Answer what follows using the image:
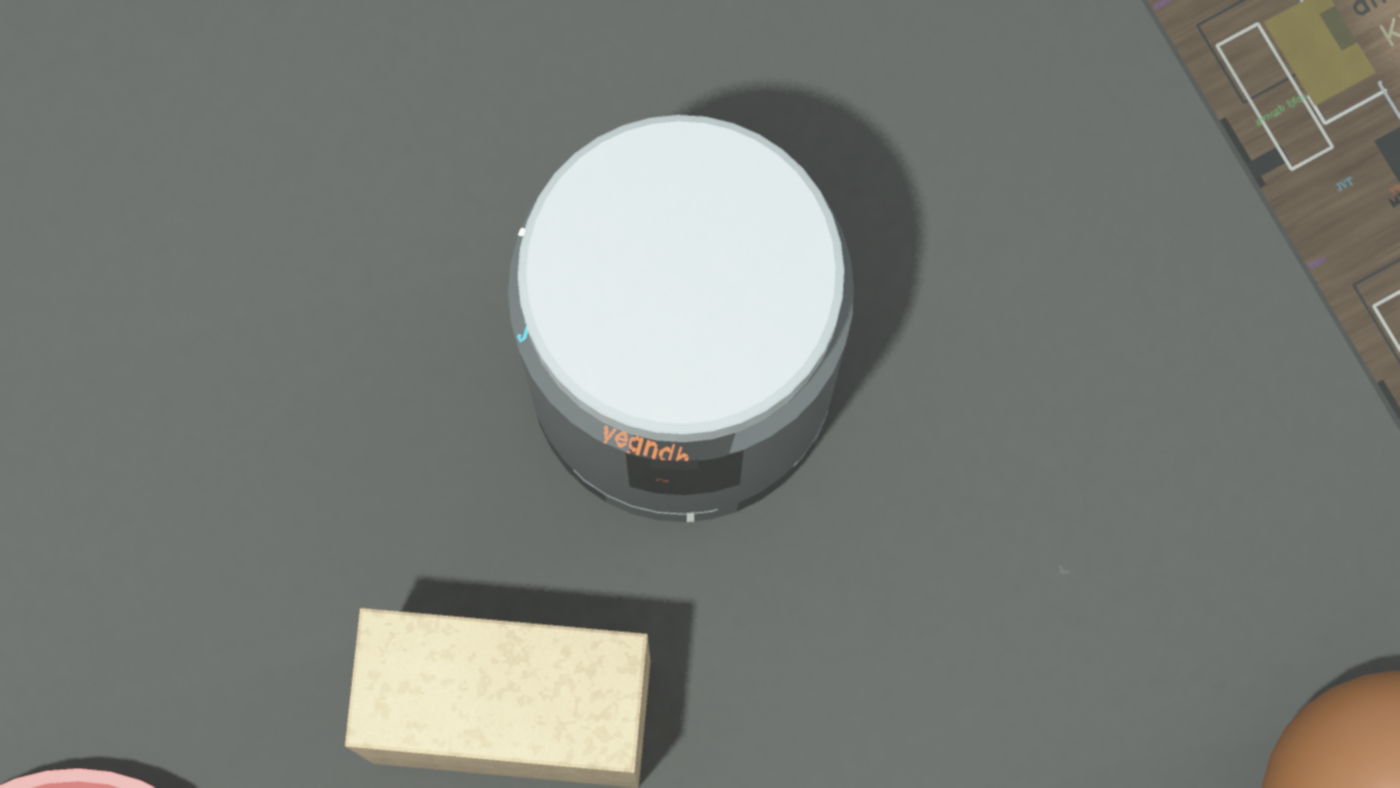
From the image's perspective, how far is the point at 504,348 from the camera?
82.1cm

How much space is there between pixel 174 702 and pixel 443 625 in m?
0.102

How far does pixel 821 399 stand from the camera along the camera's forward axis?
73.1 centimetres

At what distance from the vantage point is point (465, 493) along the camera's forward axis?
815 mm

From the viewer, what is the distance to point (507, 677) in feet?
2.416

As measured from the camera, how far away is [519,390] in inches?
32.26

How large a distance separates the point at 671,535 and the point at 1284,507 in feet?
0.519

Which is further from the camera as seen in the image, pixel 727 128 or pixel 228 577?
pixel 228 577

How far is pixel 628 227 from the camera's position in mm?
696

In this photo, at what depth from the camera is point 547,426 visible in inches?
30.25

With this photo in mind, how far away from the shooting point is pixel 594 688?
2.415 feet

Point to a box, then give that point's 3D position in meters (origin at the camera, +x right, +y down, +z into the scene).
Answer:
(499, 697), at (-0.047, 0.071, 0.735)

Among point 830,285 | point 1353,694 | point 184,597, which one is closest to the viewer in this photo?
point 830,285

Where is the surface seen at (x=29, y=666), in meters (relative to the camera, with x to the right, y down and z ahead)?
(-0.171, 0.069, 0.806)

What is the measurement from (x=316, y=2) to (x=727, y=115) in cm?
11.3

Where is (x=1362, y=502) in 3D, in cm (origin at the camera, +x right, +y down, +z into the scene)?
(17.1, 2.8, 81.5)

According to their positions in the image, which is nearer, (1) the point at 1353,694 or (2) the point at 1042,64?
(1) the point at 1353,694

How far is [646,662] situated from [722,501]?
0.047 metres
